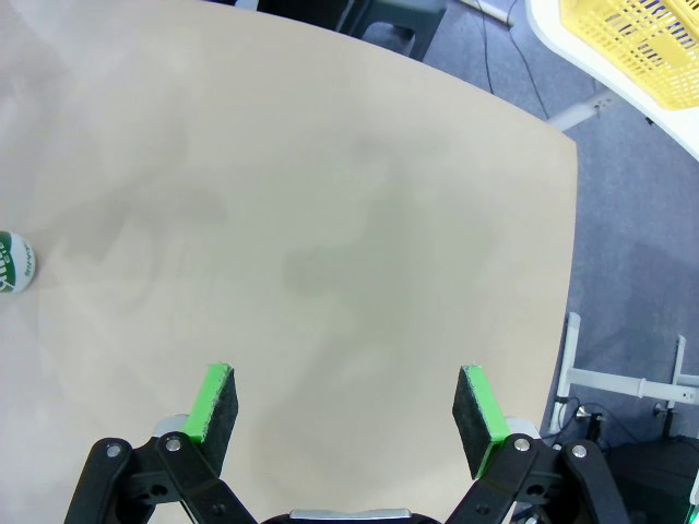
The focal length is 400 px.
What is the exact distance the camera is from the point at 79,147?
28.8 centimetres

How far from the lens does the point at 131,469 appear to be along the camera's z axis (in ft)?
0.254

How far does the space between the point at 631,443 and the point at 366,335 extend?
195.6 cm

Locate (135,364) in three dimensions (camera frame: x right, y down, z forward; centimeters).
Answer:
(-17.9, 7.6, 28.8)

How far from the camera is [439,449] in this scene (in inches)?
13.63

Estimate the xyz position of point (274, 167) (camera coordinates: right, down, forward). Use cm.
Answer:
(-6.6, -9.1, 33.1)

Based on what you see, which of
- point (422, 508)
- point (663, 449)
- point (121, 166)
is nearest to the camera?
point (121, 166)

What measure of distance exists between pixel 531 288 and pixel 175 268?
1.132ft

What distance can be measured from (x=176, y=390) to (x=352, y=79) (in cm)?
32.8

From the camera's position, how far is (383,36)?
1304mm

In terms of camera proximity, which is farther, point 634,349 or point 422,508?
point 634,349

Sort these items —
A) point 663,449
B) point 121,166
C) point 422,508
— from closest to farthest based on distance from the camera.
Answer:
point 121,166 → point 422,508 → point 663,449

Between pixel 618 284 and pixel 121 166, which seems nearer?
pixel 121 166

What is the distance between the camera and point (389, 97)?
1.193ft

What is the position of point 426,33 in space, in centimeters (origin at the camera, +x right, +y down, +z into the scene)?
(22.8, -72.3, 102.8)

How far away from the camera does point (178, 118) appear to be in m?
0.313

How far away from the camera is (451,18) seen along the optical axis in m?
1.422

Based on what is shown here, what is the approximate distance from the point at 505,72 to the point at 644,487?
181.8 centimetres

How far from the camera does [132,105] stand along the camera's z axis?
302mm

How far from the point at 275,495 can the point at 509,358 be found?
0.261 m

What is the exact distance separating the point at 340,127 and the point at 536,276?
0.831 ft

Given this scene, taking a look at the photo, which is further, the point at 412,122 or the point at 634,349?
the point at 634,349

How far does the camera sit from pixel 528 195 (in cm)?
39.5
